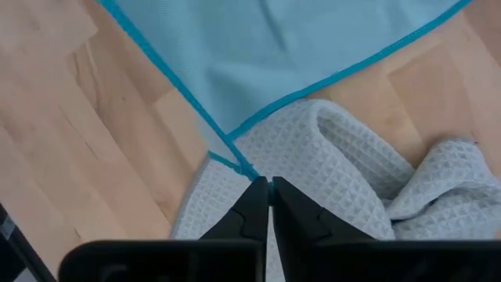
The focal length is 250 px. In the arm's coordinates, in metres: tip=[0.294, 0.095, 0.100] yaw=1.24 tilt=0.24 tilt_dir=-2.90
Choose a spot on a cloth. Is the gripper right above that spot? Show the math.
Cloth: at (310, 145)
Going straight down, the gripper lands at: (276, 149)
Gap right in the picture: about 0.023 m
Gap up in the picture: about 0.006 m
Picture right, in the arm's axes = (cos(yaw), sin(yaw)) = (cos(1.24), sin(1.24)) = (0.325, 0.946)
Picture up, in the arm's axes = (-sin(yaw), cos(yaw)) = (-0.946, 0.325)
Move = gap right * picture right + gap up * picture up = 0.023 * (0.325, 0.946) + 0.006 * (-0.946, 0.325) = (0.002, 0.024) m
Goal = tip + move = (0.294, 0.095) + (0.002, 0.024) = (0.296, 0.119) m
Distance to move = sqrt(0.002^2 + 0.024^2) = 0.024 m
Lined up (within 0.02 m)? 0.024 >= 0.02, so no
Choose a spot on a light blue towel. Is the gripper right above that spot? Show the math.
Light blue towel: at (247, 53)
Going straight down, the gripper lands at: (276, 149)
Gap right in the picture: about -0.026 m
Gap up in the picture: about 0.075 m
Picture right, in the arm's axes = (cos(yaw), sin(yaw)) = (cos(1.24), sin(1.24)) = (0.325, 0.946)
Picture up, in the arm's axes = (-sin(yaw), cos(yaw)) = (-0.946, 0.325)
Move = gap right * picture right + gap up * picture up = -0.026 * (0.325, 0.946) + 0.075 * (-0.946, 0.325) = (-0.079, 0.000) m
Goal = tip + move = (0.294, 0.095) + (-0.079, 0.000) = (0.215, 0.095) m
Distance to move = sqrt((-0.079)^2 + 0.000^2) = 0.079 m
Lined up (within 0.02 m)? 0.079 >= 0.02, so no
